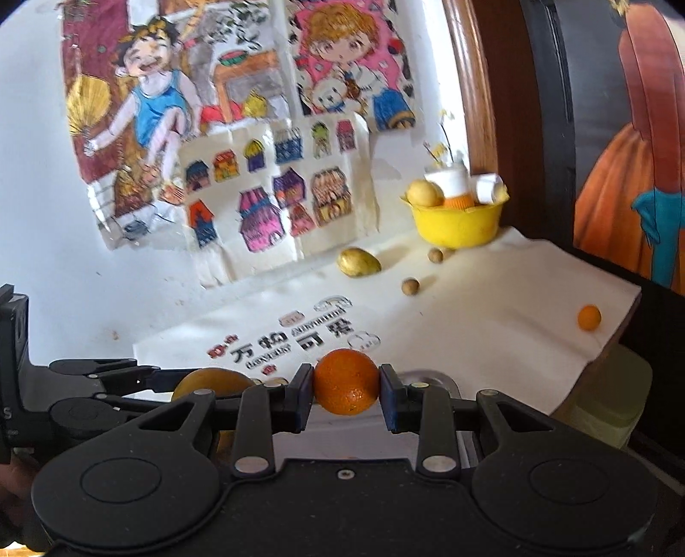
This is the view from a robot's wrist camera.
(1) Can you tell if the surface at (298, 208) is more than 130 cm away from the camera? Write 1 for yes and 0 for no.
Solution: 0
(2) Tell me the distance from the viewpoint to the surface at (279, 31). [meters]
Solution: It's about 0.413 m away.
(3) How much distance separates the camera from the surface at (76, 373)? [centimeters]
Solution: It's roughly 16.4 cm from the lens.
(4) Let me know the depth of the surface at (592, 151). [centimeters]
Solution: About 52.1 cm from the camera.
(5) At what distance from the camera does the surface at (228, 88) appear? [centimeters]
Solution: It's about 42.3 cm away.
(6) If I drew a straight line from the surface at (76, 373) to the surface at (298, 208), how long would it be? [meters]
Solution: Estimated: 0.465 m.
